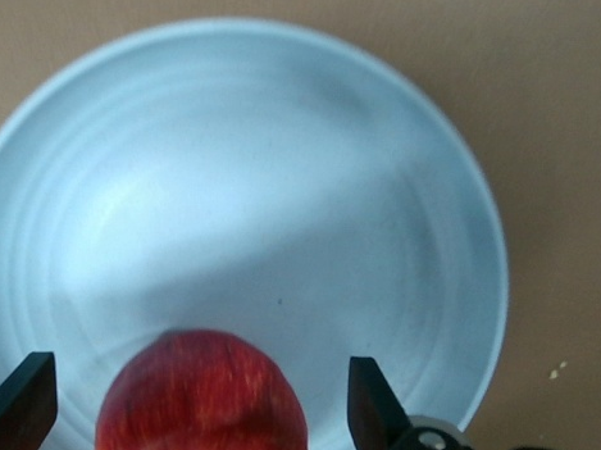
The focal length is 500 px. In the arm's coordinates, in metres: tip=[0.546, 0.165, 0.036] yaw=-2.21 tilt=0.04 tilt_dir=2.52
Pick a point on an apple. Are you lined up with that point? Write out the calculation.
Apple: at (201, 410)
Where the gripper would land: (203, 385)
Offset right in the picture ≈ 0.000 m
Offset up in the picture ≈ 0.000 m
Picture right, in the arm's axes = (cos(yaw), sin(yaw)) = (cos(-2.21), sin(-2.21)) = (-0.597, -0.803)
Picture up, in the arm's axes = (-sin(yaw), cos(yaw)) = (0.803, -0.597)
Move = offset right * picture right + offset up * picture up = 0.000 * (-0.597, -0.803) + 0.000 * (0.803, -0.597) = (0.000, 0.000) m
New position = tip + move = (0.546, 0.165) + (0.000, 0.000) = (0.546, 0.165) m
Length of the move = sqrt(0.000^2 + 0.000^2) = 0.000 m
Lined up (within 0.02 m)? 0.000 < 0.02, so yes
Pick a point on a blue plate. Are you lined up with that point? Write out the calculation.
Blue plate: at (232, 180)
Where the gripper would land: (203, 385)
Offset right in the picture ≈ 0.011 m
Offset up in the picture ≈ 0.064 m
Picture right, in the arm's axes = (cos(yaw), sin(yaw)) = (cos(-2.21), sin(-2.21)) = (-0.597, -0.803)
Picture up, in the arm's axes = (-sin(yaw), cos(yaw)) = (0.803, -0.597)
Move = offset right * picture right + offset up * picture up = 0.011 * (-0.597, -0.803) + 0.064 * (0.803, -0.597) = (0.045, -0.047) m
New position = tip + move = (0.546, 0.165) + (0.045, -0.047) = (0.591, 0.118) m
Length of the move = sqrt(0.045^2 + (-0.047)^2) = 0.065 m
Lined up (within 0.02 m)? 0.065 >= 0.02, so no
